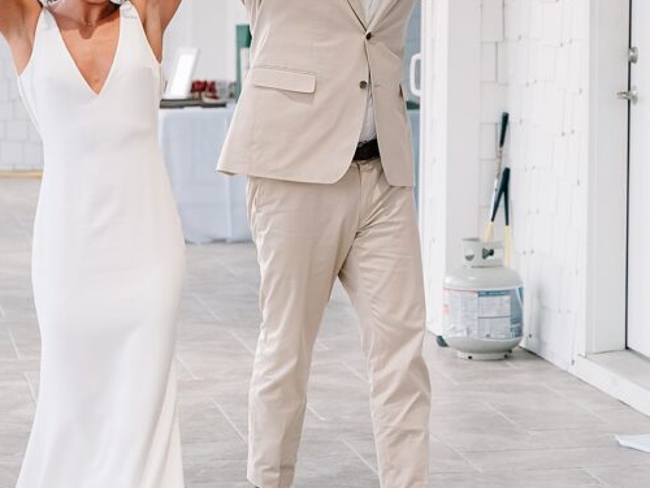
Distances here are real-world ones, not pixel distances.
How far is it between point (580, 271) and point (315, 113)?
2.33 m

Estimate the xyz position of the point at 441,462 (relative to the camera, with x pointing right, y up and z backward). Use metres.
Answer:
(0.34, -0.64, -4.51)

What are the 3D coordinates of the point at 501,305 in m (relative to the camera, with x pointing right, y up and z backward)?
(0.68, -0.23, -5.90)

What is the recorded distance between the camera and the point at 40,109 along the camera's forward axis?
3.05 meters

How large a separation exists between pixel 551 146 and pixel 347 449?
1787mm

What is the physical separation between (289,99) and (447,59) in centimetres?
282

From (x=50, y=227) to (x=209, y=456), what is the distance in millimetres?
1654

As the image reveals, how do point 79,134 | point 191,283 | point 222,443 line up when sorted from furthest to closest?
point 191,283 → point 222,443 → point 79,134

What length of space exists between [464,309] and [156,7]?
300 cm

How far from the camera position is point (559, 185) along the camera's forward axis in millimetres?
5840

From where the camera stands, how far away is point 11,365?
5.86 meters

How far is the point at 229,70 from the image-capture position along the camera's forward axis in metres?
12.4

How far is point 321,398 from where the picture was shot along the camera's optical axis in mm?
5331

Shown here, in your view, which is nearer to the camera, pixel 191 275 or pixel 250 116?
pixel 250 116

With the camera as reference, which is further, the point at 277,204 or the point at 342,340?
the point at 342,340

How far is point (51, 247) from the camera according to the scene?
3077mm

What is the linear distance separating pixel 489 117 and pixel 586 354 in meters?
1.22

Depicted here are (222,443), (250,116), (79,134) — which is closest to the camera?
(79,134)

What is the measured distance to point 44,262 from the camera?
3092mm

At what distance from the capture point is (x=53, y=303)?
10.1 feet

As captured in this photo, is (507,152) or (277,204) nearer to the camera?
(277,204)

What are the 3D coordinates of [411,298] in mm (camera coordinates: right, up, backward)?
(204, -128, -3624)

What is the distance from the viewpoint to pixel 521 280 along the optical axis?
241 inches
